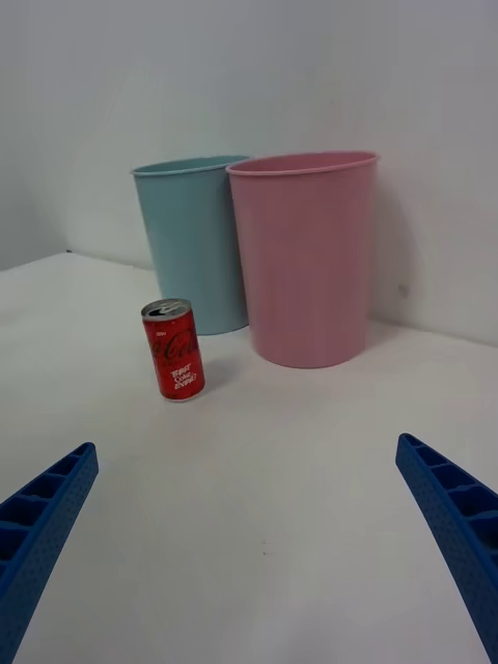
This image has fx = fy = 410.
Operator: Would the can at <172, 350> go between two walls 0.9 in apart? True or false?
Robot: false
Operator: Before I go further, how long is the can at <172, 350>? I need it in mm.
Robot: It measures roughly 109 mm.
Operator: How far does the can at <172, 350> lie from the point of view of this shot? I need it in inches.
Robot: Looks like 16.3 in.
